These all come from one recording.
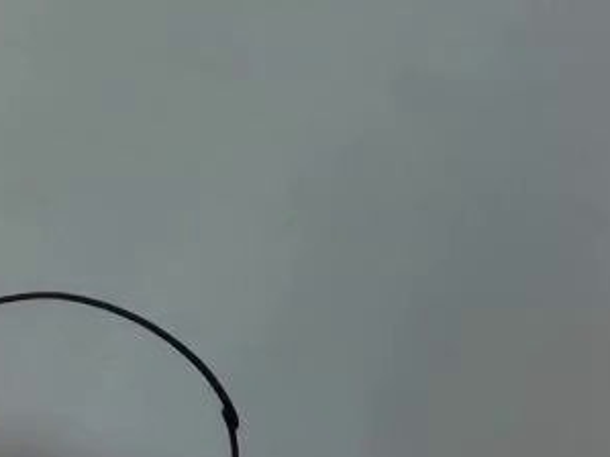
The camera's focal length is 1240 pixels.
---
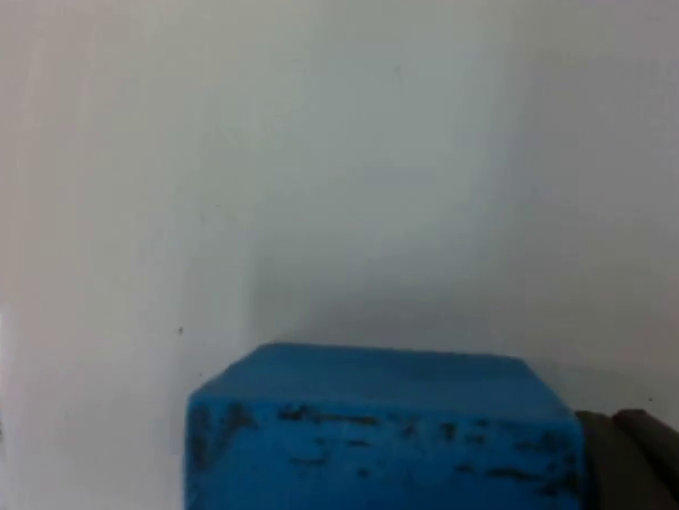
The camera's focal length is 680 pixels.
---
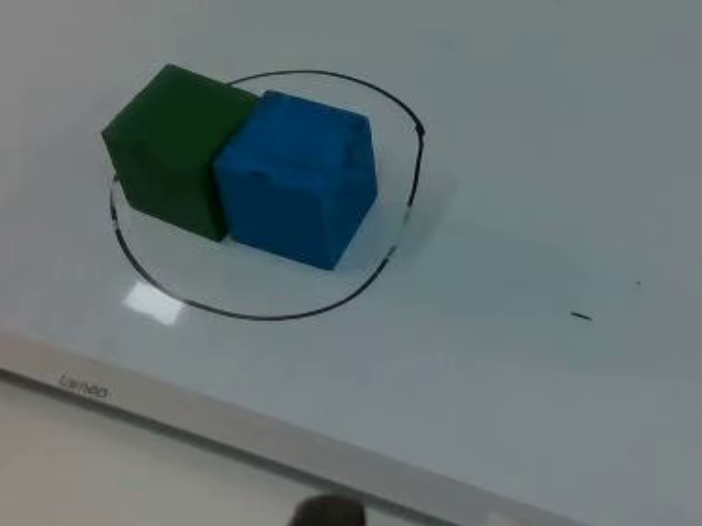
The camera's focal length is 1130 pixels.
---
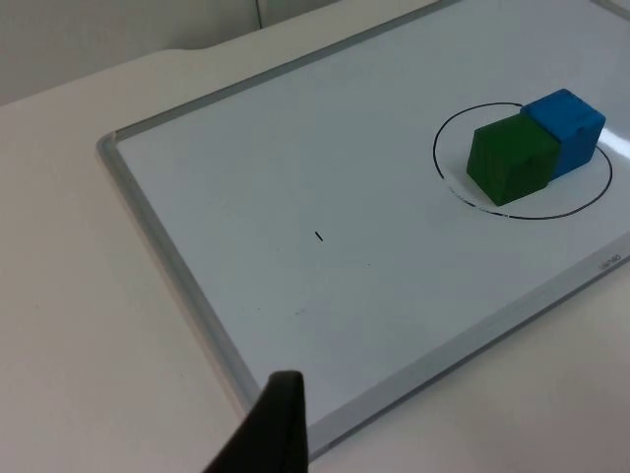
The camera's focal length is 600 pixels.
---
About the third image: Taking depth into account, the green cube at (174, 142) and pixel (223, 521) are 6.2in apart.
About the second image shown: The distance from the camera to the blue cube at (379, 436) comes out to 3.2in.
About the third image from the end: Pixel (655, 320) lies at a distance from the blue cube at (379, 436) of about 2.8in.
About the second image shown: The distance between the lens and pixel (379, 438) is 3.2in.
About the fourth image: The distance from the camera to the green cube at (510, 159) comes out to 18.9in.
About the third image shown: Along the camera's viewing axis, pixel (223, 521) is 16.4in out.
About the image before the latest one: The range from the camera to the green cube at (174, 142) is 18.6in.
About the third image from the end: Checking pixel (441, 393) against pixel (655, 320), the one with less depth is pixel (441, 393).
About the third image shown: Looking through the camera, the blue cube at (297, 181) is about 17.8in away.
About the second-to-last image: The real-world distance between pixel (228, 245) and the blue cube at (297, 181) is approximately 2.5in.
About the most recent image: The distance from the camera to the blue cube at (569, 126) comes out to 19.6in.
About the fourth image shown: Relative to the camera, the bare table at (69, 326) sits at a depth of 18.4in.
